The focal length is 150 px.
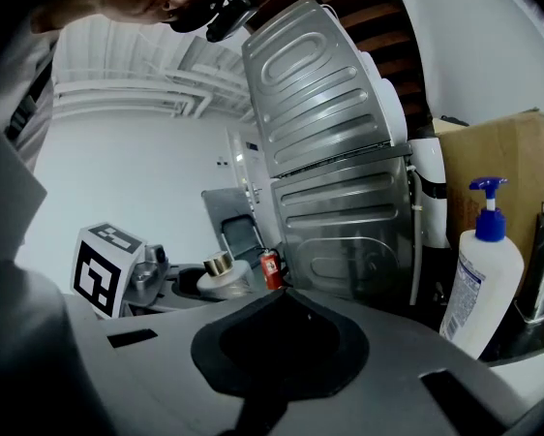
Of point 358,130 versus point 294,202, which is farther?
point 294,202

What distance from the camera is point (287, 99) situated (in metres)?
0.46

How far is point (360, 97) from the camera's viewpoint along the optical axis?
0.31 metres

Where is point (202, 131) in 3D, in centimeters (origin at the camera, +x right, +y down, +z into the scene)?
(-98.9, -121.1, 179.3)

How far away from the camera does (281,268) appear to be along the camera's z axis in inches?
40.41

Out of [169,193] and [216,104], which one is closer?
[169,193]

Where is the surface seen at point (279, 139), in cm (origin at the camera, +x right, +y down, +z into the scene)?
(2.5, -30.9, 52.9)

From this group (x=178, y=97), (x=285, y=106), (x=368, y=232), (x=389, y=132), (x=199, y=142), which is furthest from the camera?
(x=199, y=142)

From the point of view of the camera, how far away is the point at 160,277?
0.443 feet

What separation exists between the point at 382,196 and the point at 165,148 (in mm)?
2057

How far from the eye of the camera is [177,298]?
0.12 metres

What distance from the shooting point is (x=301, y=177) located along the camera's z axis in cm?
50.9

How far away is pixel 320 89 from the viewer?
37.4 cm

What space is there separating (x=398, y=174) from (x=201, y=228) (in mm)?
1824

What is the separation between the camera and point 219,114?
1981mm

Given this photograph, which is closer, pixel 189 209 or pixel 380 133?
pixel 380 133

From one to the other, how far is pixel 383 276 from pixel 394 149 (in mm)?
395

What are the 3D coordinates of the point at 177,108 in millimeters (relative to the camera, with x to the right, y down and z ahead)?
(-1217, -1377, 1427)

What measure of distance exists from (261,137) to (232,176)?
162.1 centimetres

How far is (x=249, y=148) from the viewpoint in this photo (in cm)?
225.8

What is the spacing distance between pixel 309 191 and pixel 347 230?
189 millimetres

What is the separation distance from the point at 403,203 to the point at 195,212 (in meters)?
1.84

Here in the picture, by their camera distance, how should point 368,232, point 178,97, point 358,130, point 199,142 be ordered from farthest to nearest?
1. point 199,142
2. point 178,97
3. point 368,232
4. point 358,130
